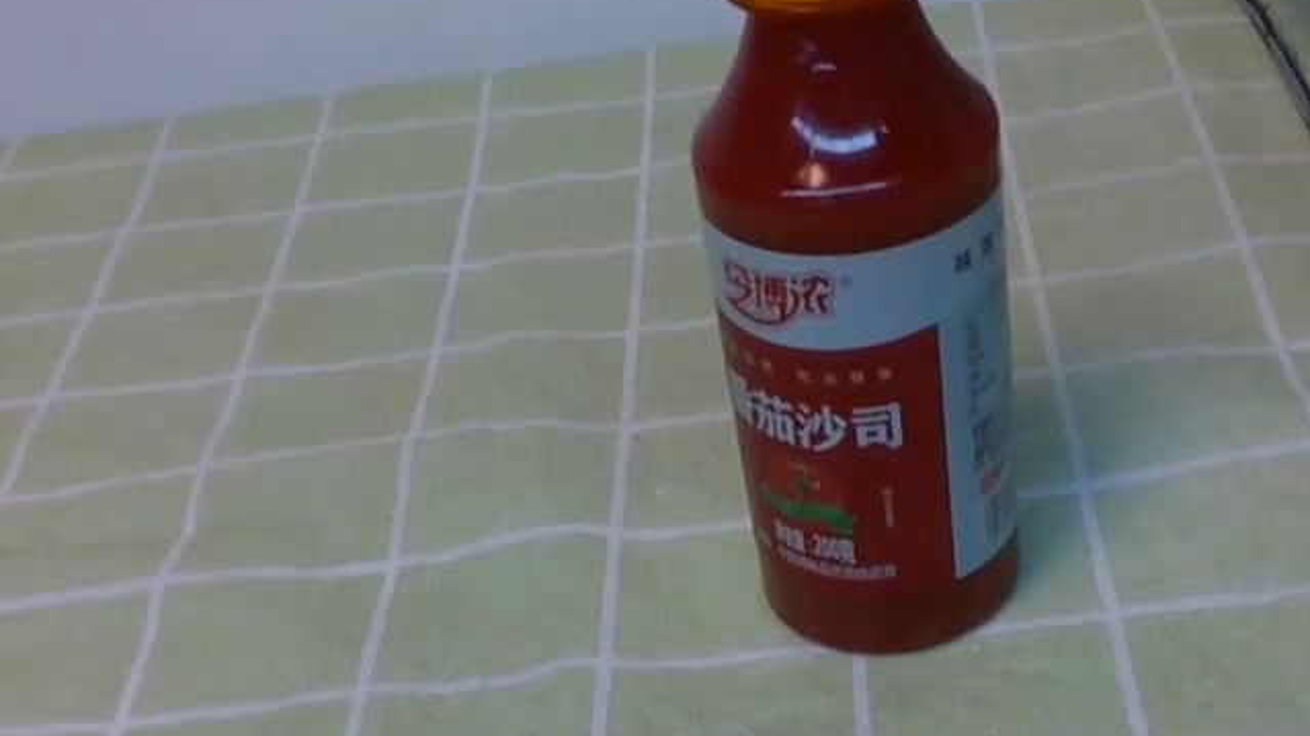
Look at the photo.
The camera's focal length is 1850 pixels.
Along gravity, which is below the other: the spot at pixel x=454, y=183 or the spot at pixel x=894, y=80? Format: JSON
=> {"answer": "spot at pixel x=454, y=183"}
